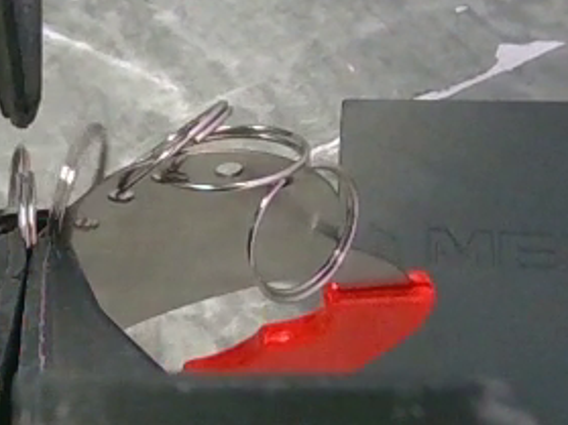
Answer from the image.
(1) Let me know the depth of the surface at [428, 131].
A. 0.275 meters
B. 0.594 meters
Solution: A
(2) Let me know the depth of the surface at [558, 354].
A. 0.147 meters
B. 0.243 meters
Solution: B
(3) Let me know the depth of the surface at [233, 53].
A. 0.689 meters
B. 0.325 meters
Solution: B
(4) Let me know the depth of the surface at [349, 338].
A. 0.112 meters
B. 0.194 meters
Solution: B
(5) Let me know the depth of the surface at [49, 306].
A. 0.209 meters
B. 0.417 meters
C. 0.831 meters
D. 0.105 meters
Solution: D
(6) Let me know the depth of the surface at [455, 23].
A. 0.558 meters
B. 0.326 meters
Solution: B
